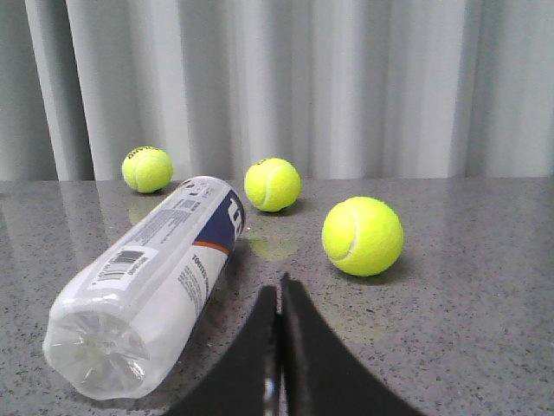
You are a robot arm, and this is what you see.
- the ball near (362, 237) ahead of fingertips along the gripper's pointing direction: 0.204 m
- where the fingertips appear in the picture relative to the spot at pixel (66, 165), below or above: below
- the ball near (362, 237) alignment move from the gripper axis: right: 0.064 m and down: 0.075 m
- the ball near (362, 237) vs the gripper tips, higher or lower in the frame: higher
